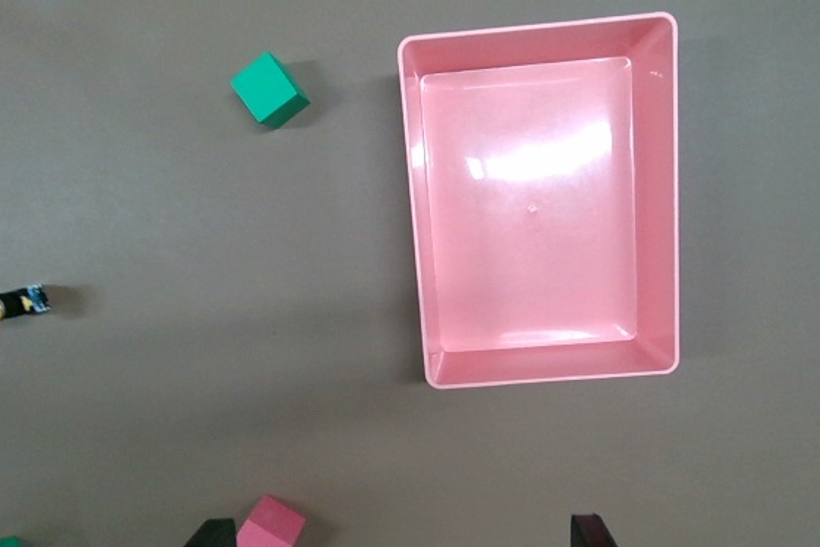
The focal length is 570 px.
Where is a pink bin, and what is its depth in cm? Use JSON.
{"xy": [542, 125], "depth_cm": 58.8}
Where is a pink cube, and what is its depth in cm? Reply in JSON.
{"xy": [267, 536], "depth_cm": 63.2}
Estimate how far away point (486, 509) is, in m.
0.677
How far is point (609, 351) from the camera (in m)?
0.601
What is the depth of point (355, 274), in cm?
63.0
